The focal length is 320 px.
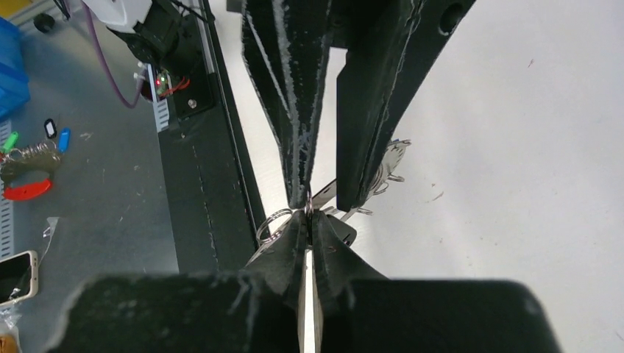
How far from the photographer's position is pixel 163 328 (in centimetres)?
3.0

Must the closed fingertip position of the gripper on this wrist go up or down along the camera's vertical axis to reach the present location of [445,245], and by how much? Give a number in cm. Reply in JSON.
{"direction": "down", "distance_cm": 6.6}

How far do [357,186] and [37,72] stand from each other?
0.83 metres

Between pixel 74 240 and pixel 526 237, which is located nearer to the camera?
pixel 526 237

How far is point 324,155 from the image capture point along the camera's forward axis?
0.46 meters

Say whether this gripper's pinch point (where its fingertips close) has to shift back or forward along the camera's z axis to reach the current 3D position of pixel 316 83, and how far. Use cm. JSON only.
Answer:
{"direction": "back", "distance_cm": 4.7}

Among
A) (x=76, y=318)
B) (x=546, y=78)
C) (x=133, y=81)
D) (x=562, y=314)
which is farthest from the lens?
(x=133, y=81)

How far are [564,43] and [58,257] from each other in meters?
0.84

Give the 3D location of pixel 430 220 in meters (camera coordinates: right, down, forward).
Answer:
(0.151, 0.052, 0.406)

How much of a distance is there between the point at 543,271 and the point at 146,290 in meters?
0.45

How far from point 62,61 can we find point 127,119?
24.0 centimetres

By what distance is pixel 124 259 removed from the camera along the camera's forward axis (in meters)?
0.51

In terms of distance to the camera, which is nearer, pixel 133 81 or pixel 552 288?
pixel 552 288

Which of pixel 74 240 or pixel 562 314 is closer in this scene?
pixel 562 314

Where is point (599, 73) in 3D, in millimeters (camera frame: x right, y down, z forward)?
(356, -131, 391)

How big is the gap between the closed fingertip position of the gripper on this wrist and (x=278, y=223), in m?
0.31

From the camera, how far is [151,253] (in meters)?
0.50

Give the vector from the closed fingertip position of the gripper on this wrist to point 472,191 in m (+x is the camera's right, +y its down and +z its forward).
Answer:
(0.204, -0.002, 0.251)

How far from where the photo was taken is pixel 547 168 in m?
0.38

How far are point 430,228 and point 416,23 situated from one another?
345 millimetres

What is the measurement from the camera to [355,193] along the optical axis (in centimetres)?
13.2

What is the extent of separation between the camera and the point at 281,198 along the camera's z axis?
1.523 ft

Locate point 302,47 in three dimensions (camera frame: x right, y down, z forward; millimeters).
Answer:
(-3, -40, 96)

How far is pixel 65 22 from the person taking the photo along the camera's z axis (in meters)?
0.67

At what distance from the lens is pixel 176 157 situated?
20.67 inches

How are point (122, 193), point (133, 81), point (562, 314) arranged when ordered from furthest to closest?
point (133, 81) → point (122, 193) → point (562, 314)

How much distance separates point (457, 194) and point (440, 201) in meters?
0.02
